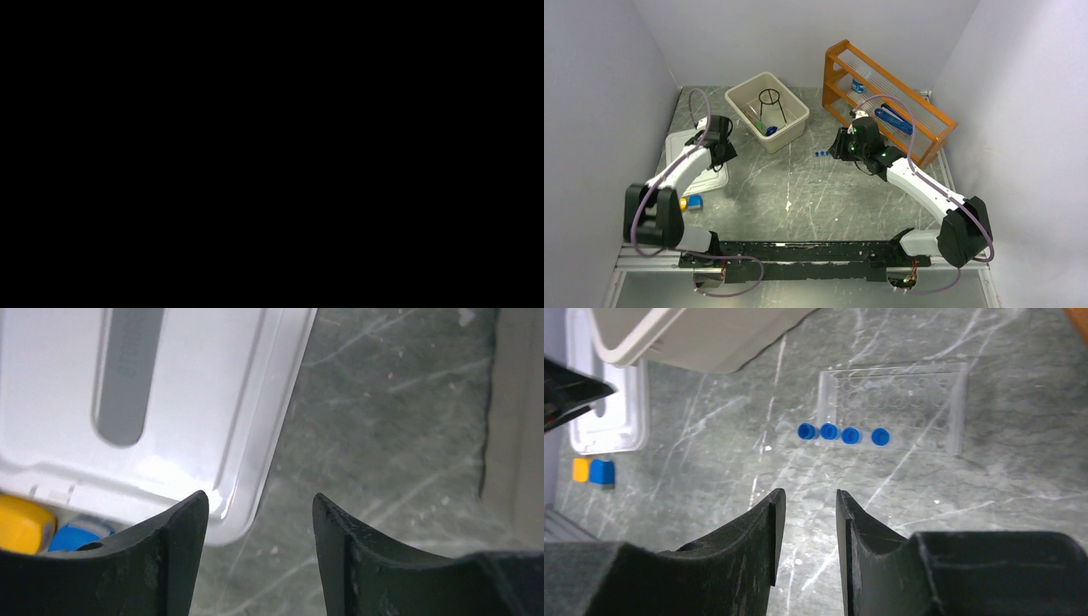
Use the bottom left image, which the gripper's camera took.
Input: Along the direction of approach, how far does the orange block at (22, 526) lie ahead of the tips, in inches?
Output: About 0.4 in along the axis.
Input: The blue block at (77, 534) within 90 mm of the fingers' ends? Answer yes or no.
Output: no
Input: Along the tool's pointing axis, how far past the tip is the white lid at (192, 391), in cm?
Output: I'd say 7.2 cm.
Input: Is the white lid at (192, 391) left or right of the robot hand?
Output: Should be left.
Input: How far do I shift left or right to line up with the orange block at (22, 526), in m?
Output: Around 0.181 m to the left.
